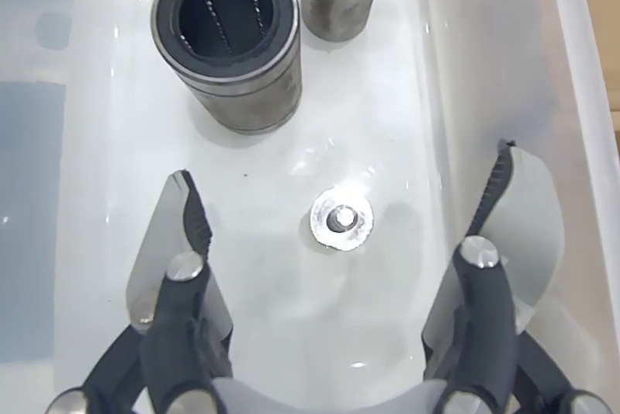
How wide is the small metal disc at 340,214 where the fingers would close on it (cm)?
3.2 centimeters
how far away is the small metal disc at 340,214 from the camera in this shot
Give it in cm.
18.7 centimeters
